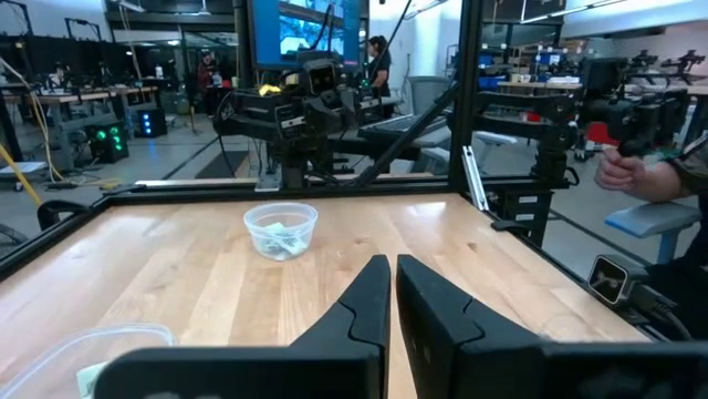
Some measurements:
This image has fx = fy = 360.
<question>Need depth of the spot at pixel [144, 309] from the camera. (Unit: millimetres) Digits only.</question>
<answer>401</answer>
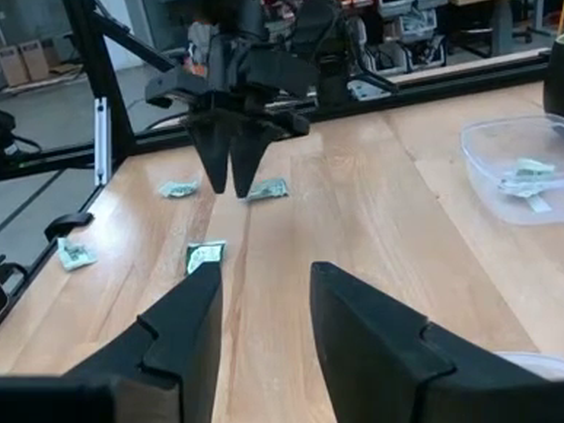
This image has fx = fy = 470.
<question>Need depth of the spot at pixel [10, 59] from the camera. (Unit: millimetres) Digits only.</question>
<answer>4169</answer>
